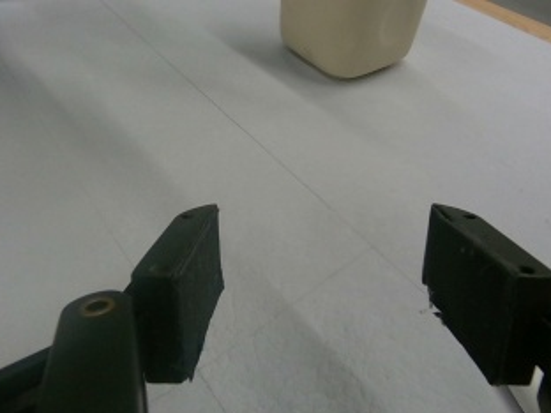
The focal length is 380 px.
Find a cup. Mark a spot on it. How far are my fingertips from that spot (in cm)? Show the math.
Where the fingertips would meet: at (319, 240), depth ≈ 11.2 cm
Cup: at (352, 30), depth ≈ 23.4 cm
Ahead = object depth − fingertip depth = 23.4 − 11.2 = 12.2 cm
Right of the fingertips ≈ 3.0 cm
Down from the fingertips ≈ -11.9 cm
Total distance = √(ahead² + right² + down²) = √(12.2² + 3.0² + (-11.9)²) = 17.3 cm
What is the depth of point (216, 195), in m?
0.191
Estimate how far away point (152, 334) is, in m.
0.073
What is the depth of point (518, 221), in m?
0.195
